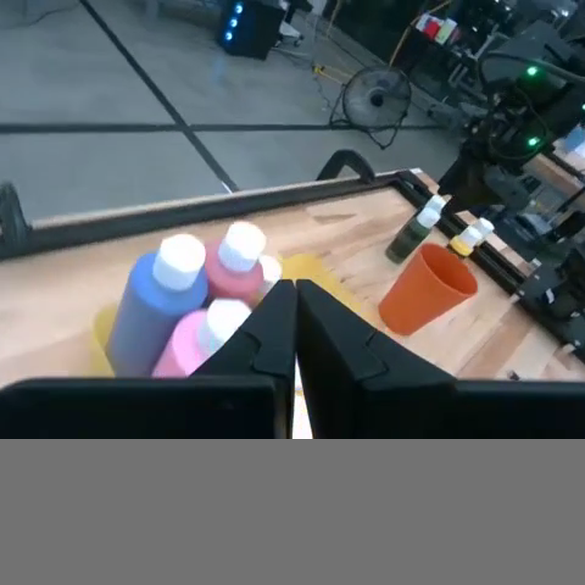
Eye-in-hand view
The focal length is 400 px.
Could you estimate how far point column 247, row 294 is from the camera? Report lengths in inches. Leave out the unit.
10.6
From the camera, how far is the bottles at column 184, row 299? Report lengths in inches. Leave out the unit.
9.2
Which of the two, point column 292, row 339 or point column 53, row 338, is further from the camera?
point column 53, row 338
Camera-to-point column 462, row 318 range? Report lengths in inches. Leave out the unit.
24.3
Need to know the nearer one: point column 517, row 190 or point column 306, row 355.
point column 306, row 355
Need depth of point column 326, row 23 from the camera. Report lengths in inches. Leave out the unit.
199.9
